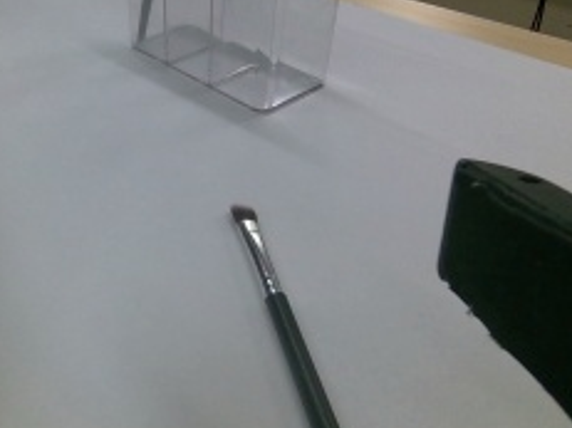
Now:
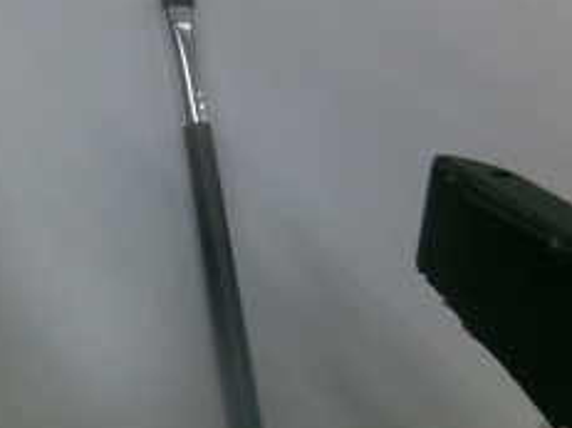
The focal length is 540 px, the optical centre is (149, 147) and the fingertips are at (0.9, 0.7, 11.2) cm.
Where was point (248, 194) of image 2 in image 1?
[326, 348]
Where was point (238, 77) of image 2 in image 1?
[300, 267]
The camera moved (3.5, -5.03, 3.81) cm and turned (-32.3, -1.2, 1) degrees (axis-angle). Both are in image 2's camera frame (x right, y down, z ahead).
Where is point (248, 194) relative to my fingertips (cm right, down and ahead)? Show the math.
Match in image 1: (326, 348)
Lens distortion: small
Without the rotation = (326, 348) rotated by (32.3, 1.2, -1) degrees = (332, 31)
Disparity in y = 31 - 194 = -163 px
Pixels from centre = 31 - 147 = -116 px
Depth = (focal length * move down - pixels from centre * move ahead) / disparity = (540 * (-5.03) - (-116) * 3.81) / (-163) = (-2716.2 - (-441.96)) / (-163) = -2274.24 / (-163) = 14.0 cm
Right of the camera = (x - centre x) * depth / focal length = (248 - 149) * 14.0 / 540 = 2.6 cm
Down from the camera = (y - centre y) * depth / focal length = (194 - 147) * 14.0 / 540 = 1.2 cm
From the fingertips = (right, down, depth) - fingertips = (2.6, 1.2, 14.0) - (0.9, 0.7, 11.2) = (1.7, 0.5, 2.8) cm
Between the fingers? no
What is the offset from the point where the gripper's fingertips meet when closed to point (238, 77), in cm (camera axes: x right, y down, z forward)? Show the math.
Match in image 1: (300, 267)
Lens distortion: small
Without the rotation = (300, 267) rotated by (32.3, 1.2, -1) degrees = (318, -50)
Disparity in y = -50 - 77 = -127 px
Pixels from centre = -50 - 147 = -197 px
Depth = (focal length * move down - pixels from centre * move ahead) / disparity = (540 * (-5.03) - (-197) * 3.81) / (-127) = (-2716.2 - (-750.57)) / (-127) = -1965.63 / (-127) = 15.5 cm
Right of the camera = (x - centre x) * depth / focal length = (238 - 149) * 15.5 / 540 = 2.6 cm
Down from the camera = (y - centre y) * depth / focal length = (77 - 147) * 15.5 / 540 = -2.0 cm
From the fingertips = (right, down, depth) - fingertips = (2.6, -2.0, 15.5) - (0.9, 0.7, 11.2) = (1.7, -2.7, 4.3) cm
Between the fingers? no
